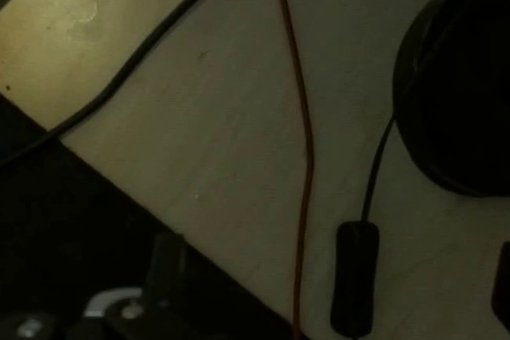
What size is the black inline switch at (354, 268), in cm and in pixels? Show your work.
Real size ~ 6.2 cm
Opposite edges: (350, 338), (358, 221)
Size in the image = sqrt((358 - 350)**2 + (338 - 221)**2) = 117 px
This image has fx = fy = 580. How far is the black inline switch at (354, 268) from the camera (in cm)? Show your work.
Distance = focal length * real size / size in the image = 580 * 6.2 / 117 = 30.7 cm
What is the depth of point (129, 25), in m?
0.269
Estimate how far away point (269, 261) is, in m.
0.303
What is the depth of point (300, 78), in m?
0.291
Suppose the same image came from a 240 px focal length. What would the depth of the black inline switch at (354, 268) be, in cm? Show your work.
Distance = focal length * real size / size in the image = 240 * 6.2 / 117 = 12.7 cm
